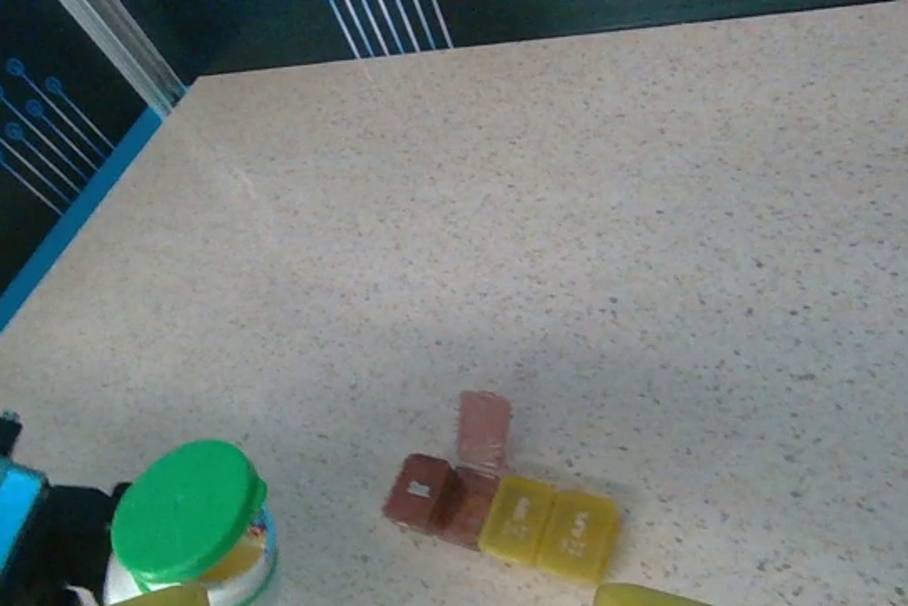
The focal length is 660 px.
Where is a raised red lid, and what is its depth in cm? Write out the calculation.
Location: (484, 427)
Edge pixels: (478, 469), (487, 392)
Span in pixels = √((487 - 478)² + (469 - 392)²) = 78 px
True span ≈ 4.1 cm
Distance = focal length · true span / span in pixels = 660 · 4.1 / 78 = 34.7 cm
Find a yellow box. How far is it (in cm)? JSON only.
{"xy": [554, 528], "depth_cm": 30.5}
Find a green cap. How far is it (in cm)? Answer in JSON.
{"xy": [188, 506], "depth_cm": 16.4}
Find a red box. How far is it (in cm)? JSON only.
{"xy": [422, 491], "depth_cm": 34.5}
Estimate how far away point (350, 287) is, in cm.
48.9
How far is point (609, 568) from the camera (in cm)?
30.6
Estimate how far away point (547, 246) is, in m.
0.428
